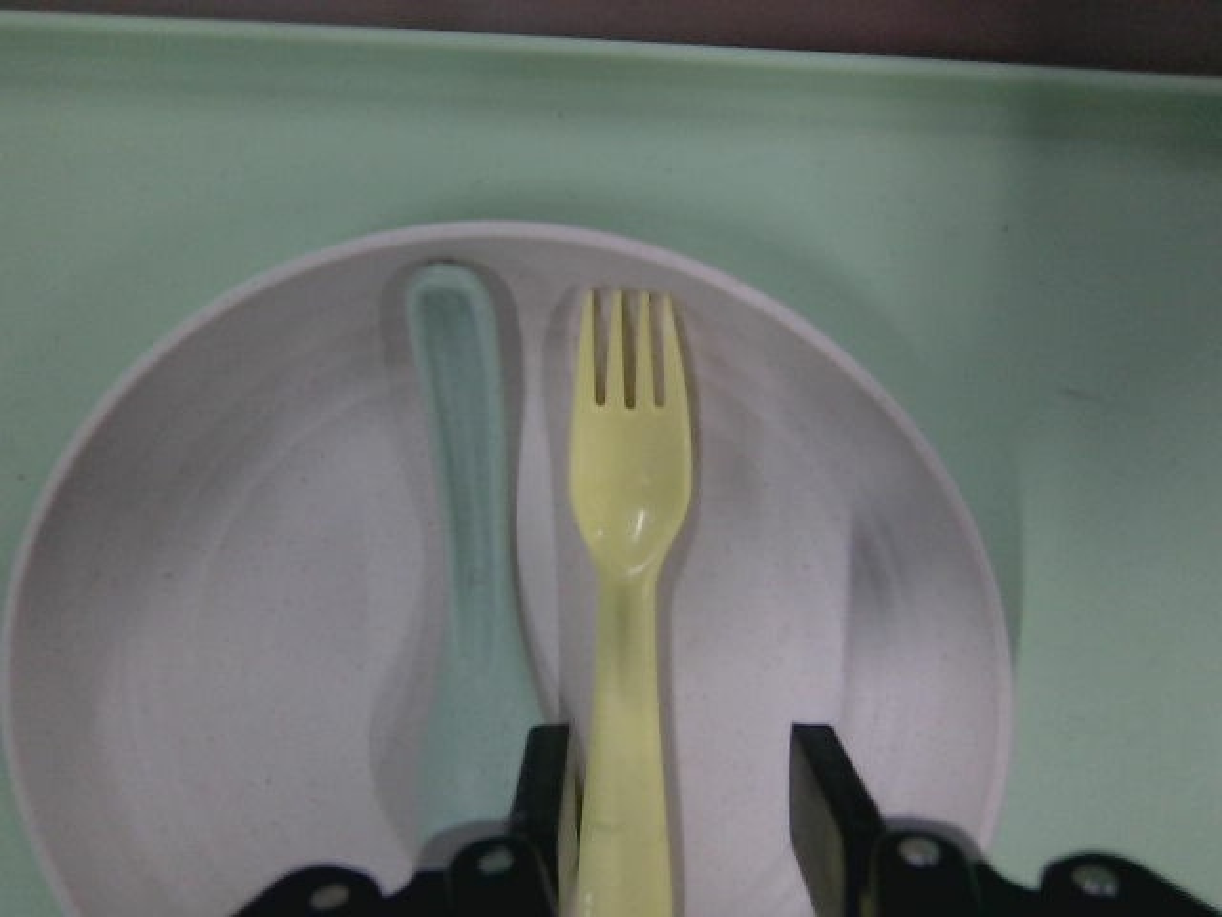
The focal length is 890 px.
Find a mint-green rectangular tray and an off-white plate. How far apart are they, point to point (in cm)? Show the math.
Mint-green rectangular tray: pixel (999, 234), depth ~ 18.6 cm
Off-white plate: pixel (226, 600), depth ~ 19.3 cm
Gap in the image plane ~ 18.3 cm
Depth gap = 19.3 - 18.6 = 0.7 cm
Distance = sqrt(gap in the image plane**2 + depth gap**2) = sqrt(18.3**2 + 0.7**2) = 18.3 cm
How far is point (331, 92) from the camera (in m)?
0.18
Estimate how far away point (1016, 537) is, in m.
0.20
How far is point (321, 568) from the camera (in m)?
0.19
